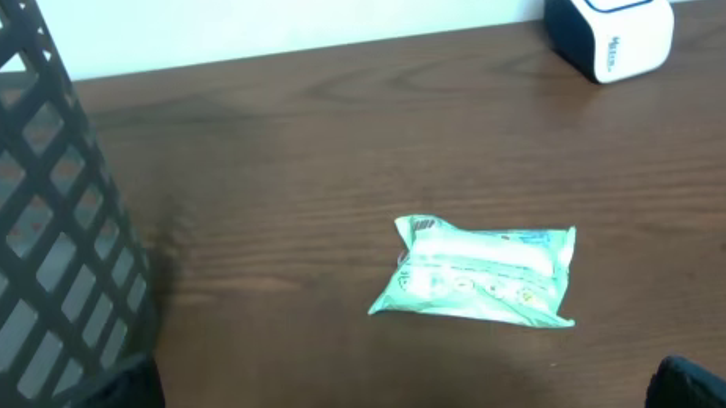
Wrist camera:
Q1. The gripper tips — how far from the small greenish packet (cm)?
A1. 23.0 centimeters

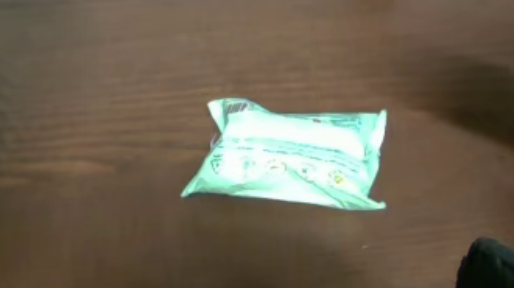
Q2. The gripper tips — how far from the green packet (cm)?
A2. 22.9 centimeters

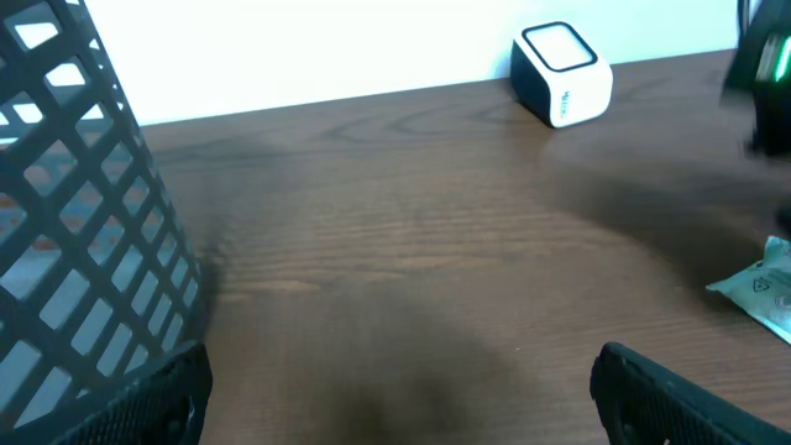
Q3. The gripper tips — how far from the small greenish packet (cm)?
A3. 33.3 centimeters

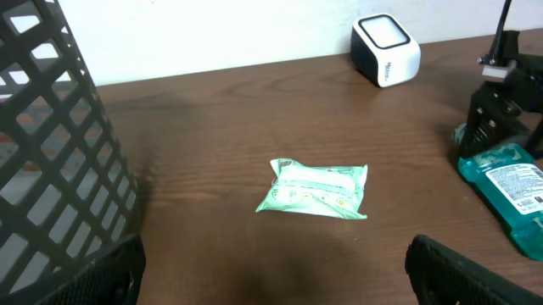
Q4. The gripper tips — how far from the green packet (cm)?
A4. 23.0 centimeters

